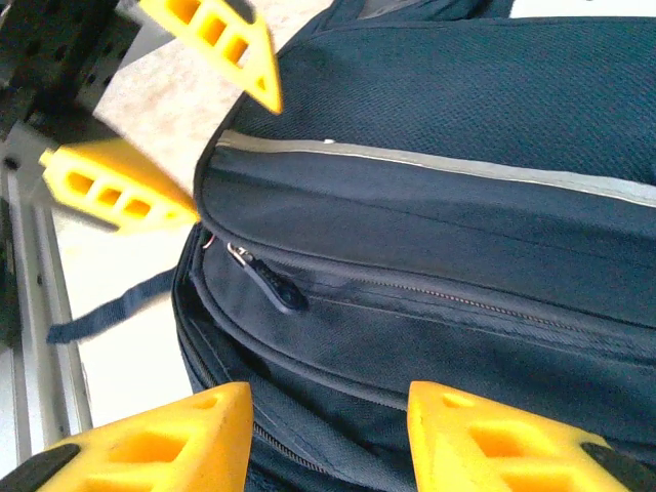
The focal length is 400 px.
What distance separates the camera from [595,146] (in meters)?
0.139

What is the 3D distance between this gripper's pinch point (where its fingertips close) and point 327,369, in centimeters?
6.5

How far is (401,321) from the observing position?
158 mm

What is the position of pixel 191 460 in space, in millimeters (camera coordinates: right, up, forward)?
(-21, -32, 60)

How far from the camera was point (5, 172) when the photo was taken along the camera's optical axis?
0.155 m

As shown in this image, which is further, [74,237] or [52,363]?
[74,237]

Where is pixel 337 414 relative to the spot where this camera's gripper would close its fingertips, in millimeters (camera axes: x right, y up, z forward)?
(3, -30, 68)

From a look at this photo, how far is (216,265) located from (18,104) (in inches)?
3.95

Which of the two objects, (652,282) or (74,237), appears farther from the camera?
(74,237)

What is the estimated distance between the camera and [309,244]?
0.506 ft

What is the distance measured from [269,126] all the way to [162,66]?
40.7cm

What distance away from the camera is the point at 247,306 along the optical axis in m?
0.181

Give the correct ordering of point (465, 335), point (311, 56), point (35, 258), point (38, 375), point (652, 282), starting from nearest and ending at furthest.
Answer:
point (652, 282), point (465, 335), point (311, 56), point (38, 375), point (35, 258)

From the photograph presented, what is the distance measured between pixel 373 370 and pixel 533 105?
0.120 m

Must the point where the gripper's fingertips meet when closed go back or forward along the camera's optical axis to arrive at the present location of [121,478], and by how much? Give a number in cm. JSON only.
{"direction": "back", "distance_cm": 3.6}

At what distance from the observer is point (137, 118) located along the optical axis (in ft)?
1.491

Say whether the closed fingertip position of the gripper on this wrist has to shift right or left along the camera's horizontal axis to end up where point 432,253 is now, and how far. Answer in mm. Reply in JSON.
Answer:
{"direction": "right", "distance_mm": 35}

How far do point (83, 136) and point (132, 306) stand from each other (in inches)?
6.23

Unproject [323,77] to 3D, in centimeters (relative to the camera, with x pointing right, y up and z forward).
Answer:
(-0.3, 8.9, 20.7)

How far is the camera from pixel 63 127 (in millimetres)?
169

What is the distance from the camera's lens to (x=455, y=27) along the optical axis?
20.3 cm

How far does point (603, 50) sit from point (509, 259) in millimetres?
103

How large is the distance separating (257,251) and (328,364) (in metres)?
0.053

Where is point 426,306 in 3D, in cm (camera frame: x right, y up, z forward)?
(3.8, -2.2, 15.4)

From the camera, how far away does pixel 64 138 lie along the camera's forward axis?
16.1 cm

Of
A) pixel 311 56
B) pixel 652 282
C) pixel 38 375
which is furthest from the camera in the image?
pixel 38 375

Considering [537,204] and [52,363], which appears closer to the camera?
[537,204]
